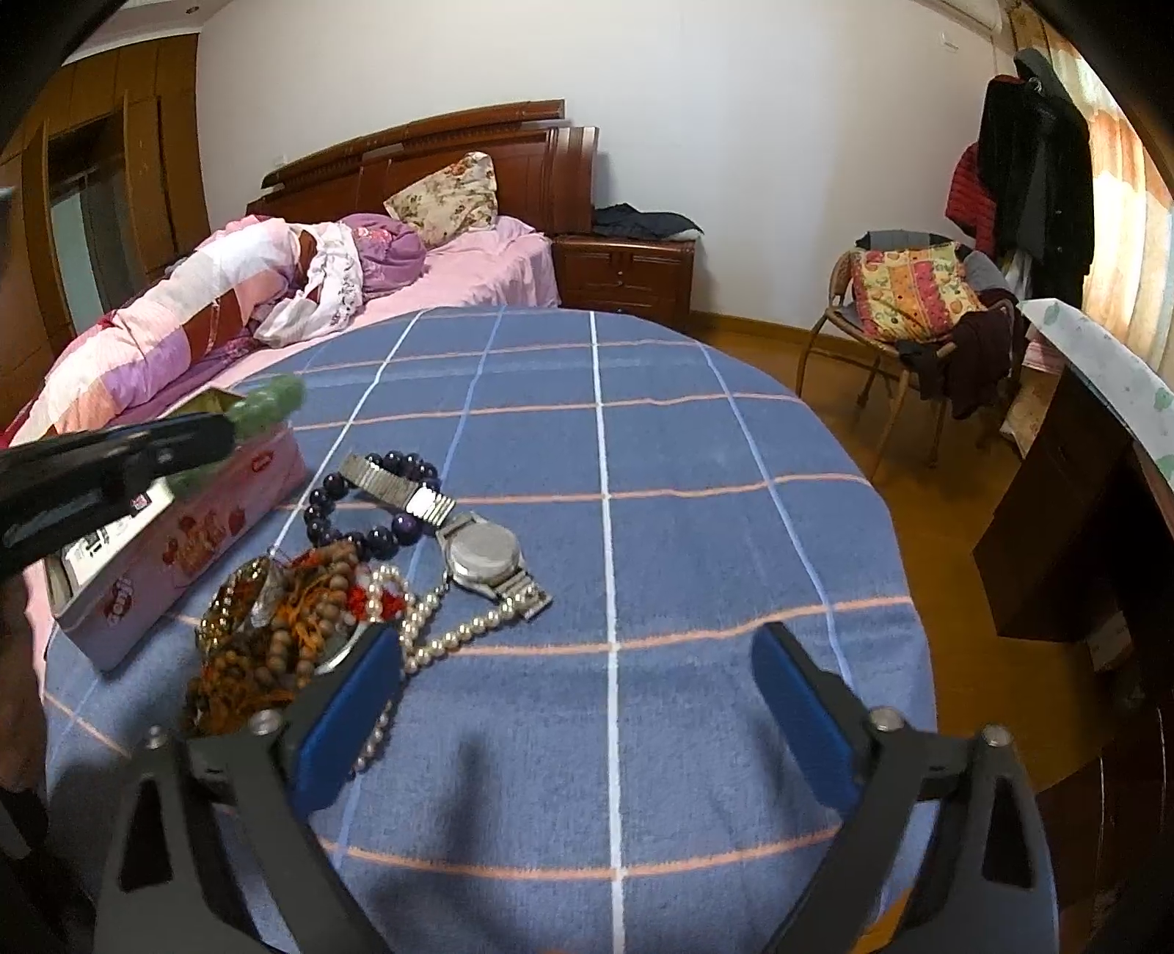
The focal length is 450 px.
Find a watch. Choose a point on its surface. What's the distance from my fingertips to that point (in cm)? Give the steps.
Where the fingertips would meet: pixel (576, 625), depth ≈ 12.9 cm
Watch: pixel (483, 555), depth ≈ 19.6 cm
Forward = object depth - fingertip depth = 19.6 - 12.9 = 6.7 cm
Right of the fingertips ≈ -4.1 cm
Down from the fingertips ≈ -1.3 cm
Distance = sqrt(forward^2 + right^2 + down^2) = sqrt(6.7^2 + (-4.1)^2 + (-1.3)^2) = 8.0 cm
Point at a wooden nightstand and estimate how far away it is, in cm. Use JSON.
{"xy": [646, 279], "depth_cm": 150.0}
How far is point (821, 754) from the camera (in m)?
0.066
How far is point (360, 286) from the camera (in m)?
0.976
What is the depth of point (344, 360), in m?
0.371
